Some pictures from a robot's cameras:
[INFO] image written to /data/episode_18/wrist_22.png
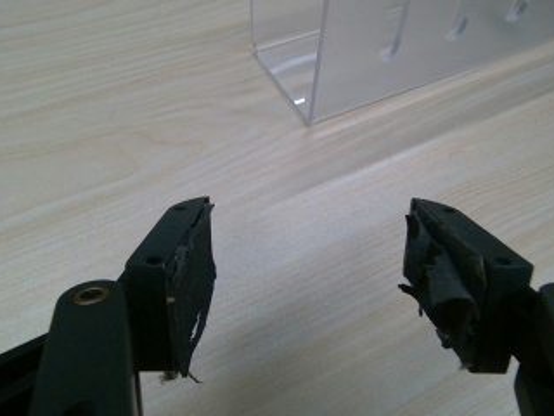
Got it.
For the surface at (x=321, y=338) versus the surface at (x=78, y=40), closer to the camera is the surface at (x=321, y=338).
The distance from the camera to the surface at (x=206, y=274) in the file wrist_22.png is 94 millimetres.
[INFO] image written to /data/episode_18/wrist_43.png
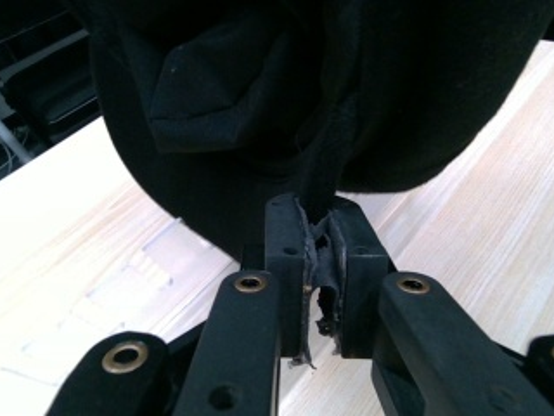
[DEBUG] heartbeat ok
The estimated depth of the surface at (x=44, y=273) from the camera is 323 millimetres.
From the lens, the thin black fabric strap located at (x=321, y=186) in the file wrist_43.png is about 98 millimetres away.
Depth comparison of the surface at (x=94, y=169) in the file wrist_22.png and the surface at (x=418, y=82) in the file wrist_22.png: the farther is the surface at (x=418, y=82) in the file wrist_22.png.
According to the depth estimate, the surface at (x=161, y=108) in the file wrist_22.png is 197 millimetres from the camera.
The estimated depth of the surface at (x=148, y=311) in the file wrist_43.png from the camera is 270 millimetres.
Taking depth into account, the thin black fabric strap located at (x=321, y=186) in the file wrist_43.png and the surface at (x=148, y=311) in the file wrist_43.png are 216 millimetres apart.
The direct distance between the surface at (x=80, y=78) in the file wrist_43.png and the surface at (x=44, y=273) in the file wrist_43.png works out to 989 millimetres.
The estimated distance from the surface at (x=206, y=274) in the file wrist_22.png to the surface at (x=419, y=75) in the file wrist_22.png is 164 millimetres.
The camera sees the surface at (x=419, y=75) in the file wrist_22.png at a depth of 197 millimetres.
